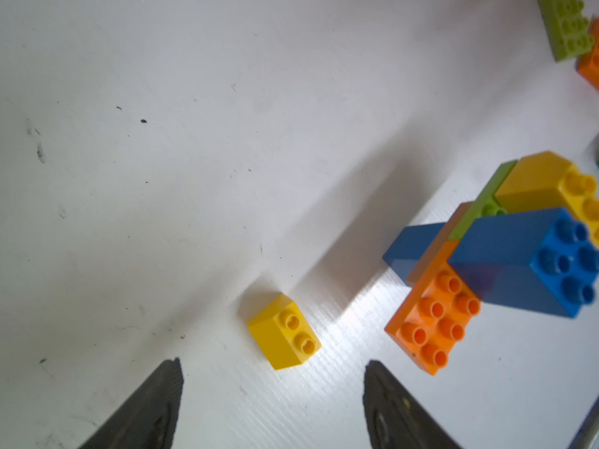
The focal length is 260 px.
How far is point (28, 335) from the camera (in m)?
0.147
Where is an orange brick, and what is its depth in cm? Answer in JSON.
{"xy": [427, 324], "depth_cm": 13.3}
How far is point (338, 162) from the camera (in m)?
0.193
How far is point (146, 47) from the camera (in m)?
0.171
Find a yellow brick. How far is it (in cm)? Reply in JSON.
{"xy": [279, 329], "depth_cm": 14.7}
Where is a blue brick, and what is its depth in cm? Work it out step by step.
Location: (524, 259)
Edge pixels: (522, 308), (539, 210)
Span in pixels = sqrt((539 - 522)**2 + (308 - 210)**2) = 99 px
Real span ~ 4.2 cm
Distance from the camera = focal length * real span / span in pixels = 260 * 4.2 / 99 = 11.0 cm
